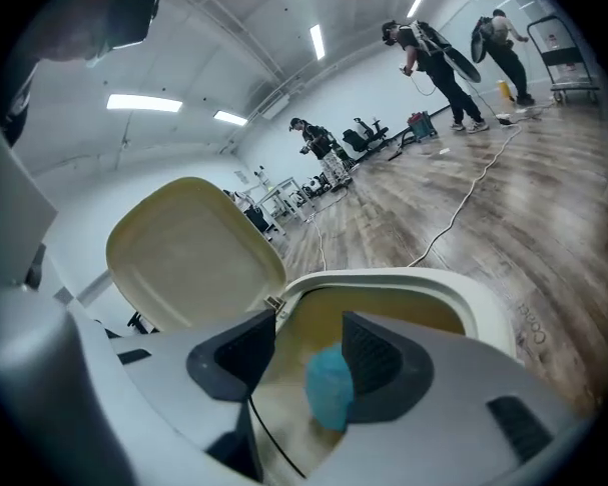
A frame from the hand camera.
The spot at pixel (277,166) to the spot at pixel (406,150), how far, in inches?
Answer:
about 159.8 in
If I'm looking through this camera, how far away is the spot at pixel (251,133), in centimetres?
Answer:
about 432.2 cm
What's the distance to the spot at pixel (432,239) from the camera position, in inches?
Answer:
about 22.5 in
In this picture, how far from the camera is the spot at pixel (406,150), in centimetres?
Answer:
about 198.0 cm
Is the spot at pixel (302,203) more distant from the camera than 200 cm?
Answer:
yes
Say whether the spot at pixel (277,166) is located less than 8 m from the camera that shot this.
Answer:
yes
